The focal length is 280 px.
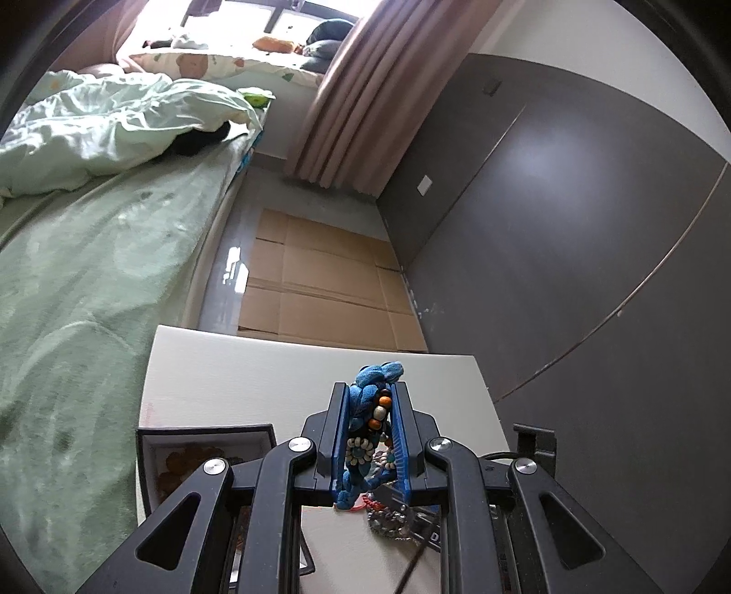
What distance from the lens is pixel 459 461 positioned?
0.070 metres

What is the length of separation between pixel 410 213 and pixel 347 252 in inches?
15.09

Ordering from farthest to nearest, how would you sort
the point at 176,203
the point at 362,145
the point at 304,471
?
the point at 362,145 > the point at 176,203 > the point at 304,471

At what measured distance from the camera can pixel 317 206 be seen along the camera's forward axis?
53.74 inches

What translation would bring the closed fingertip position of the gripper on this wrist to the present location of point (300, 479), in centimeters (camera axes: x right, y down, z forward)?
(-1.8, 0.9, -6.5)

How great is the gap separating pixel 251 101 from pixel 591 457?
1.546 meters

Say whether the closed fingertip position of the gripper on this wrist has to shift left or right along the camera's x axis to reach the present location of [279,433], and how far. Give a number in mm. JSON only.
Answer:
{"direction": "left", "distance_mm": 79}

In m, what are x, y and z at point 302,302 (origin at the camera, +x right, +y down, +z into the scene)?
(-0.219, -0.052, 0.931)

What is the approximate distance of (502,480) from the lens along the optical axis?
0.216ft

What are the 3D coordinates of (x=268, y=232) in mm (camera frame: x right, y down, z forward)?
(-411, -353, 1077)

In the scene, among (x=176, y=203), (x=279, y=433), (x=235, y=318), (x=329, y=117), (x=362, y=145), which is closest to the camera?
(x=279, y=433)

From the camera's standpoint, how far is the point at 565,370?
553 mm

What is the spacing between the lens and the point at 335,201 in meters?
1.477

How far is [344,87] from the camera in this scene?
0.995 metres

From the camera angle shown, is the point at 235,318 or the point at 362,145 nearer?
the point at 235,318

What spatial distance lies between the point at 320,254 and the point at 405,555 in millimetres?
1079

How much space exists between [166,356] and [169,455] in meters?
0.099

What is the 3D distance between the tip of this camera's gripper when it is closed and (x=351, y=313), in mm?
869

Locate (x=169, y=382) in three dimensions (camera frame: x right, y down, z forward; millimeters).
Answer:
(-179, 58, 205)

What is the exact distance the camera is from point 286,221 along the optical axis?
1.166 metres

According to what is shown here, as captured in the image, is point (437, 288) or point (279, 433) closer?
point (279, 433)

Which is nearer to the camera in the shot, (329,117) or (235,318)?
(235,318)

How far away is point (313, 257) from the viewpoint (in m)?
1.102

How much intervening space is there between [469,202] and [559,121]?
476 mm

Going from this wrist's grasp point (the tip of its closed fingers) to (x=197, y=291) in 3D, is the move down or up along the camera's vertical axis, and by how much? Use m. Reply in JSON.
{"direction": "up", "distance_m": 0.089}

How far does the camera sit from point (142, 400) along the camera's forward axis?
0.593 feet

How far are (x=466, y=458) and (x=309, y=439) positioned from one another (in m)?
0.047
